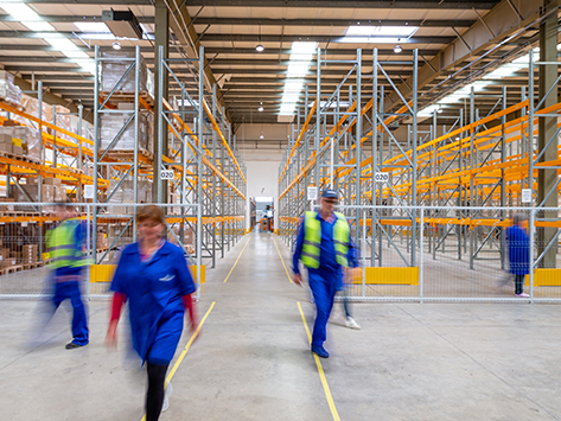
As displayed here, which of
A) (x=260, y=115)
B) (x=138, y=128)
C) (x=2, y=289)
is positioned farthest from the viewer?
(x=260, y=115)

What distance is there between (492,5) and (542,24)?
2582 millimetres

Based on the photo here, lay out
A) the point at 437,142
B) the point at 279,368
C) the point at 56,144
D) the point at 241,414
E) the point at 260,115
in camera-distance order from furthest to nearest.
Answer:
the point at 260,115
the point at 437,142
the point at 56,144
the point at 279,368
the point at 241,414

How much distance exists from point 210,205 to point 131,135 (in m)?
8.30

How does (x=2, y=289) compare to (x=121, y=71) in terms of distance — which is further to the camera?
(x=121, y=71)

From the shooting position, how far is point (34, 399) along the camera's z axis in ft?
12.0

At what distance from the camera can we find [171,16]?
1227cm

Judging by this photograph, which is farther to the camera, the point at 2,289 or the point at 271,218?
the point at 271,218

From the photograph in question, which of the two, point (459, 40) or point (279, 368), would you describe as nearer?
point (279, 368)

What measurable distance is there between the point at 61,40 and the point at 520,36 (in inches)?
678

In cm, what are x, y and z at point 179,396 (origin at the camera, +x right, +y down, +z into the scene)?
(-92, 168, 378)

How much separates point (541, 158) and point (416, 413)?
10988 mm

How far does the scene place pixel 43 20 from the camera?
14.7 m

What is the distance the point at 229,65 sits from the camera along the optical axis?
66.7ft

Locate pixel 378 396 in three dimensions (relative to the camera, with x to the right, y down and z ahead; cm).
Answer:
(88, 169, 393)

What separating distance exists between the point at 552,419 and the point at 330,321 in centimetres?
333

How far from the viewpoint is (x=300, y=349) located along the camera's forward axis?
5.25 meters

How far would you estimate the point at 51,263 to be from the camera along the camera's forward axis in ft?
16.1

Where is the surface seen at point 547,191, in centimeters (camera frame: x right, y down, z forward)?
(716, -51, 1204)

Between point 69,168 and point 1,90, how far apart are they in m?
5.57

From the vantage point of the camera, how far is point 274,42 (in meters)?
17.1

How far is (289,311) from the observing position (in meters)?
7.33

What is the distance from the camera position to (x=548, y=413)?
12.3ft
